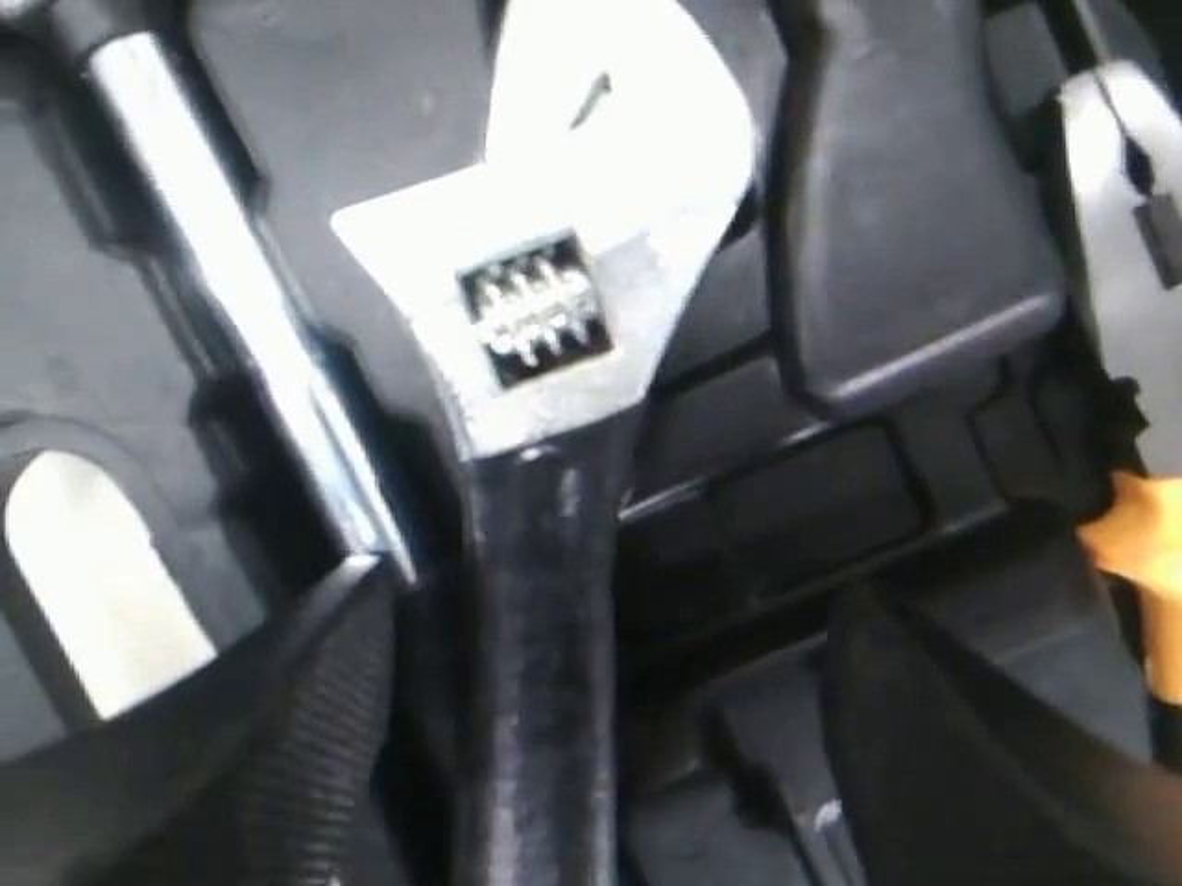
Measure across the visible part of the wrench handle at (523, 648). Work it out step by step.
Real span ≈ 1.9 cm
Edges: (466, 647), (614, 651)
Span in pixels = sqrt((614 - 466)^2 + (651 - 647)^2) = 148 px
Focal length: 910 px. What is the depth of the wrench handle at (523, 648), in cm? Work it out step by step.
Depth = focal length * real span / span in pixels = 910 * 1.9 / 148 = 11.7 cm
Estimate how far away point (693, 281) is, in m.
0.111
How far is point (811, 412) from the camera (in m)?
0.117
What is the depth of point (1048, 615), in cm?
11.5
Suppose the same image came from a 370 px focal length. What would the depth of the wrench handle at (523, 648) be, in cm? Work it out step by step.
Depth = focal length * real span / span in pixels = 370 * 1.9 / 148 = 4.8 cm
